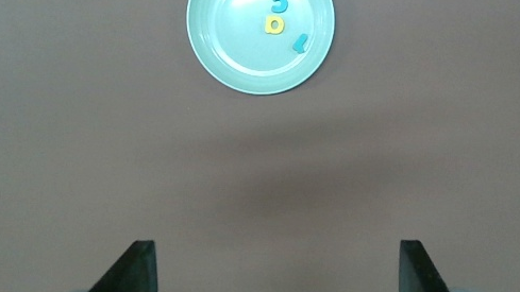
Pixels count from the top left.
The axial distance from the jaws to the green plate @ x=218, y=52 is 41.2 cm.
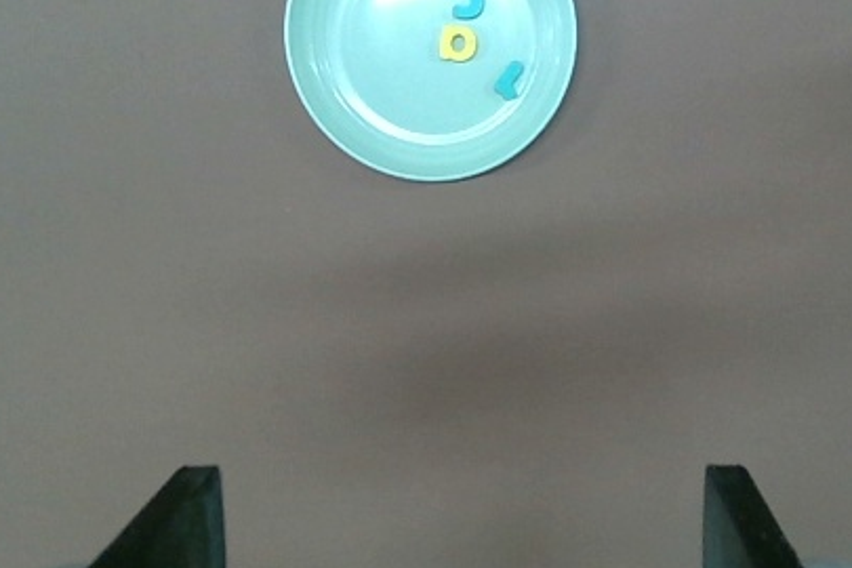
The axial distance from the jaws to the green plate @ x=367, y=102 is 41.7 cm.
